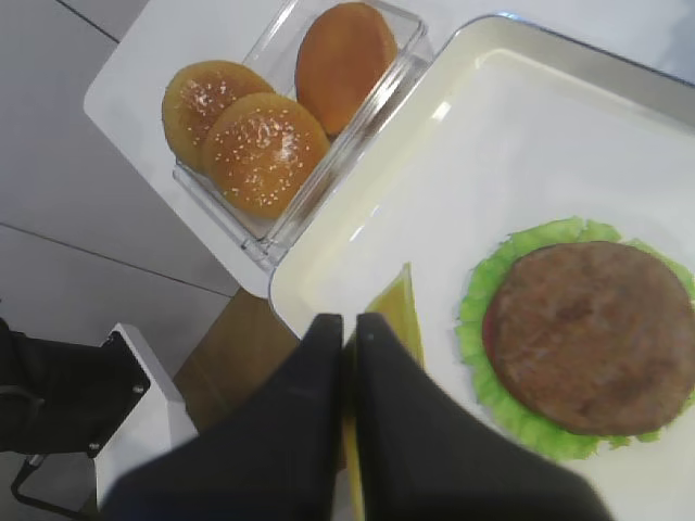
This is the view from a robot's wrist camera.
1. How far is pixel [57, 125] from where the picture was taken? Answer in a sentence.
In this image, the depth of pixel [57, 125] is roughly 91 centimetres.
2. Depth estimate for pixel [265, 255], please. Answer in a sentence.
Pixel [265, 255] appears at a camera distance of 36 centimetres.
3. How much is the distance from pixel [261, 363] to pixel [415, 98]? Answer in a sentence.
The distance from pixel [261, 363] to pixel [415, 98] is 115 centimetres.
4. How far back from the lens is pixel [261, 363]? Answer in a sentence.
The estimated depth of pixel [261, 363] from the camera is 141 centimetres.
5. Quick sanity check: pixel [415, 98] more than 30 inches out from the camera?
No
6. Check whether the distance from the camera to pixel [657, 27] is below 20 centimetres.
No
